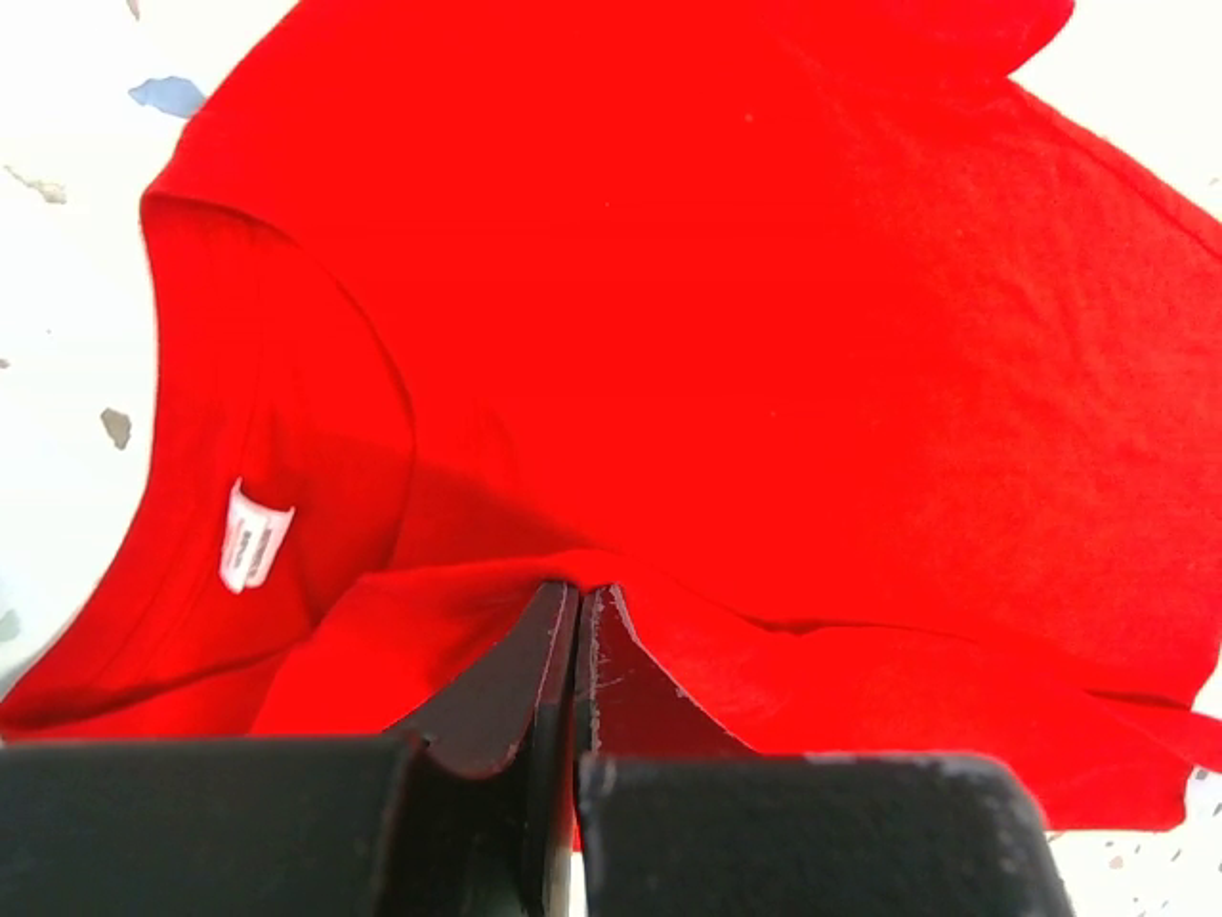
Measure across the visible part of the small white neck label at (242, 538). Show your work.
Actual size ≈ 1.5 cm
Opposite edges: (224, 531), (275, 553)
Size in pixels = √((275 − 224)² + (553 − 531)²) = 56 px
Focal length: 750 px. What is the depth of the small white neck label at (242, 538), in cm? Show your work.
Distance from the camera = focal length × actual size ÷ size in pixels = 750 × 1.5 ÷ 56 = 20.1 cm
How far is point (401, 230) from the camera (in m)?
0.228
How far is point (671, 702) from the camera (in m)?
0.084
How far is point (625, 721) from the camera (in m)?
0.079
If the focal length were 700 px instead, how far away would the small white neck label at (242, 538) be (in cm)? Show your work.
Distance from the camera = focal length × actual size ÷ size in pixels = 700 × 1.5 ÷ 56 = 18.8 cm
